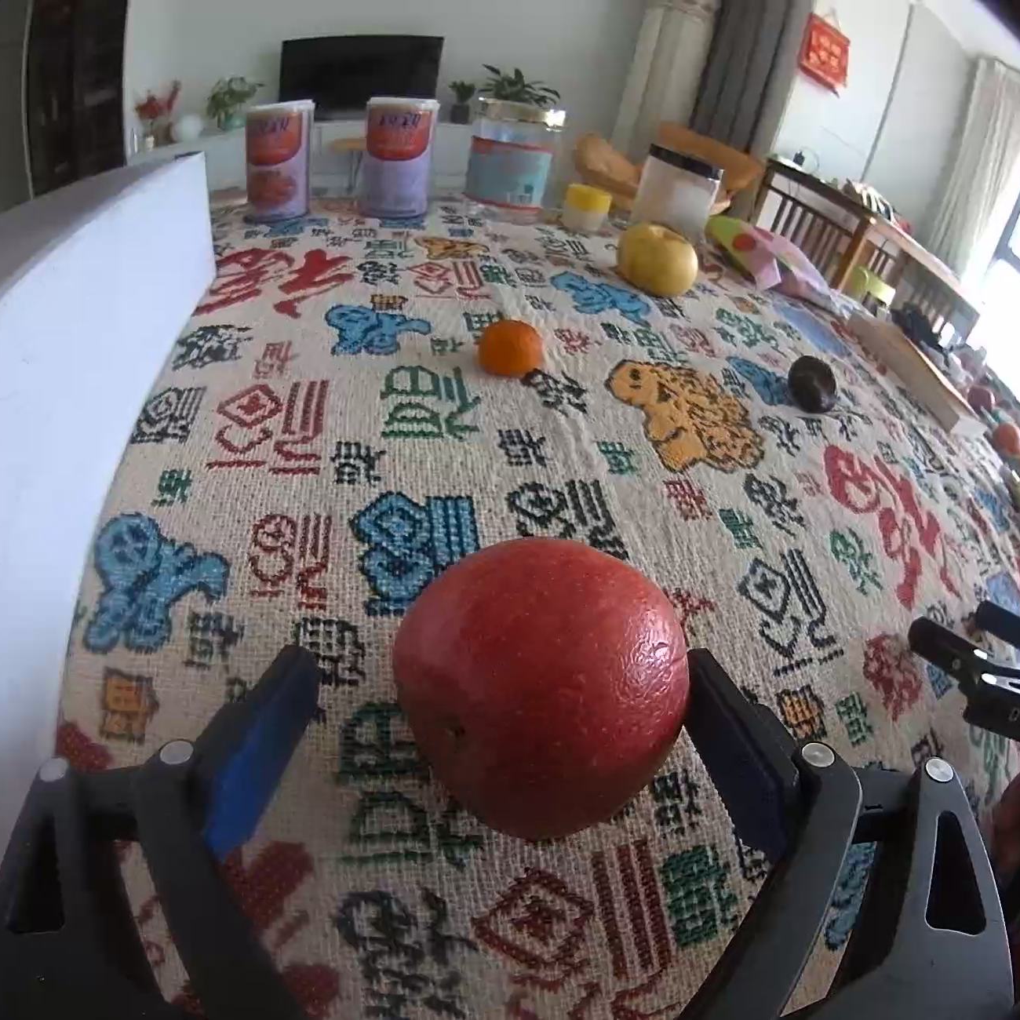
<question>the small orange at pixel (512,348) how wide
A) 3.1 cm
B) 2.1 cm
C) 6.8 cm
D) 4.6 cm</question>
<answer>A)</answer>
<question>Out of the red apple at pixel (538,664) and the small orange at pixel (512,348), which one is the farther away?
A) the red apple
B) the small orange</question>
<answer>B)</answer>
